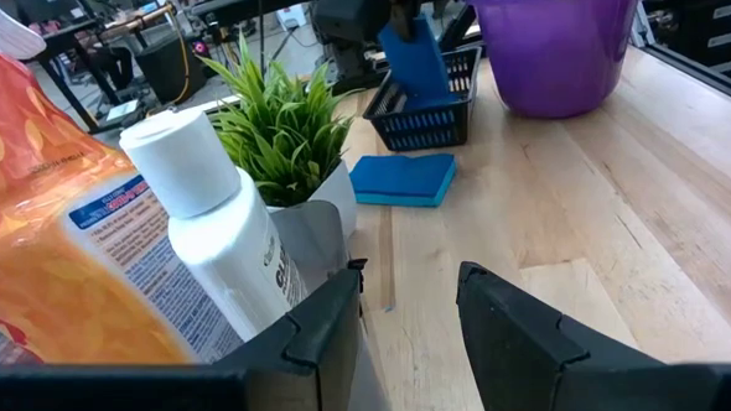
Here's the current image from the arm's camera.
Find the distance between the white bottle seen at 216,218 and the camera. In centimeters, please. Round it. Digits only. 13
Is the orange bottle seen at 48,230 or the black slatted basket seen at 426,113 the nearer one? orange bottle
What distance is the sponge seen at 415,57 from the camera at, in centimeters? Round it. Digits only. 45
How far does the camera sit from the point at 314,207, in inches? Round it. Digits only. 10
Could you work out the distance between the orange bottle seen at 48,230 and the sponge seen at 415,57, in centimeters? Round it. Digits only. 39
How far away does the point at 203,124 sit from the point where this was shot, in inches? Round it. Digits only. 5
